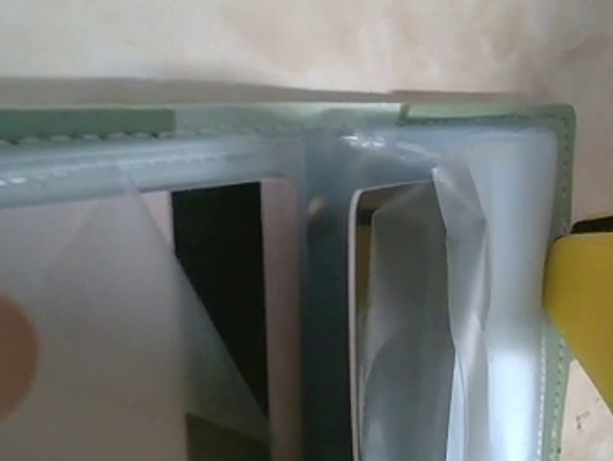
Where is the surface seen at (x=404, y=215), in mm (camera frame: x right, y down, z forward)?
(16, -2, 112)

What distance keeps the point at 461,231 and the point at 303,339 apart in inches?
1.48

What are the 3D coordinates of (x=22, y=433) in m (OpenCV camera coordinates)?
(-0.030, 0.022, 0.076)

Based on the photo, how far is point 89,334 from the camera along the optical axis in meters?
0.080

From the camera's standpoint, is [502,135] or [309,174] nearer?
[309,174]

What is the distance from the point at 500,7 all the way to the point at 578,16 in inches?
1.26

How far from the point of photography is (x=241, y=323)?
0.306 ft

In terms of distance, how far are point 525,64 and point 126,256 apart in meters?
0.095

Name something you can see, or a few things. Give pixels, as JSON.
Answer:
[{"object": "thin grey credit card", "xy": [356, 357]}]

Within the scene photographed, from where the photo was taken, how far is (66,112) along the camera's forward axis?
0.257 ft

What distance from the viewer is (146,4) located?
0.083 metres

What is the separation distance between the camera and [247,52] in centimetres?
9.4

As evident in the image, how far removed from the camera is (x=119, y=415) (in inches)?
3.26

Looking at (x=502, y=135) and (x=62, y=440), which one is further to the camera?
(x=502, y=135)

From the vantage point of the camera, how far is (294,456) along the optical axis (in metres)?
0.102

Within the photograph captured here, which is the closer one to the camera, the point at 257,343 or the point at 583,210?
the point at 257,343

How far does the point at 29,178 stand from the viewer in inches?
2.93

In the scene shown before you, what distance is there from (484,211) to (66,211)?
0.077 m
